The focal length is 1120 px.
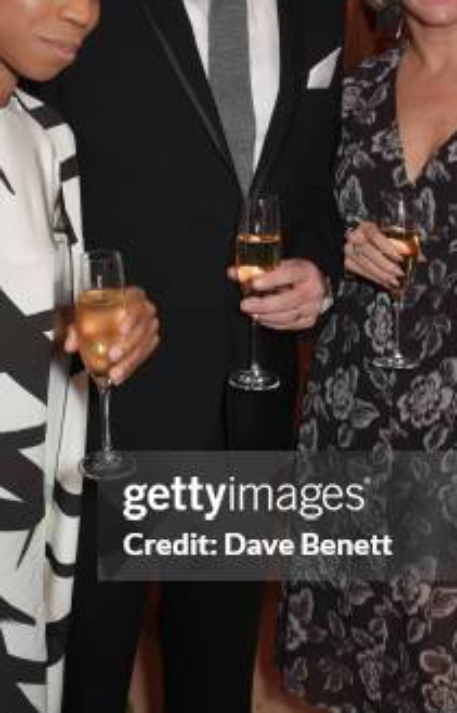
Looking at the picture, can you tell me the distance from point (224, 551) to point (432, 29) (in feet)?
3.47

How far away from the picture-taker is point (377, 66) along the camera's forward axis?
7.29 ft

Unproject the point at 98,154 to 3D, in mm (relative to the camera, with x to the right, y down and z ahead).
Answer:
(-205, -318, 1761)

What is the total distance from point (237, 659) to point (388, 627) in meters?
0.35

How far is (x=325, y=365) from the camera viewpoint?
7.26 feet

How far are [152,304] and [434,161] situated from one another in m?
0.63

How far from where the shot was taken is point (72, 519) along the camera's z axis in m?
1.78

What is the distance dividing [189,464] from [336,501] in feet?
1.37

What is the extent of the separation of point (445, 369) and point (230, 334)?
443 millimetres

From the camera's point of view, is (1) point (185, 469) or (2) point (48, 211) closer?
(2) point (48, 211)

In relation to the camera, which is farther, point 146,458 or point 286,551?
point 286,551

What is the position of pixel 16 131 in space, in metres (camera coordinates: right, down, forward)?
(-0.29, -0.31, 1.52)

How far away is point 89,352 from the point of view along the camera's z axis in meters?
1.56

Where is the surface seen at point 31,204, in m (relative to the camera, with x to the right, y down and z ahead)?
(-0.27, -0.21, 1.53)

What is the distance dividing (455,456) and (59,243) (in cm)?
90

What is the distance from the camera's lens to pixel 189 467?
6.34ft

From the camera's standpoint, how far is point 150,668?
122 inches

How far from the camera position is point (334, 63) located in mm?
1981

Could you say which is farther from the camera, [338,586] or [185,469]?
[338,586]

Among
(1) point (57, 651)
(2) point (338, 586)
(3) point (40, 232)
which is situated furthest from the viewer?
(2) point (338, 586)

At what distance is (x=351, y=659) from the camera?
2290 mm

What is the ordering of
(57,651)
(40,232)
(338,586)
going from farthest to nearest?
(338,586) > (57,651) > (40,232)

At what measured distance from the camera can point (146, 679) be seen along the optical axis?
3.04 m
